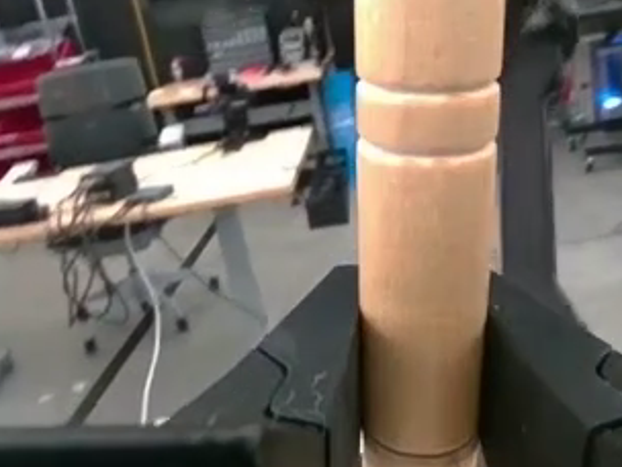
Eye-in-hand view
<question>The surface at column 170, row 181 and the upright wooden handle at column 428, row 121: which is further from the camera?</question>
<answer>The surface at column 170, row 181</answer>
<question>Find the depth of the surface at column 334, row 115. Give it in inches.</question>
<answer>156.1 in</answer>
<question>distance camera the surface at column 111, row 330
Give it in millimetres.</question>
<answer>2972 mm</answer>
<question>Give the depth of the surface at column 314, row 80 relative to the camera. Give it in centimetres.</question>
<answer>391.1 cm</answer>
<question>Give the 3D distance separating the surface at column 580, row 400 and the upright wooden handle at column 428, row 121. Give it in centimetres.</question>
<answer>3.3 cm</answer>
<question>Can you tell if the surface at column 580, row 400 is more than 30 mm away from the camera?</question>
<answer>Yes</answer>
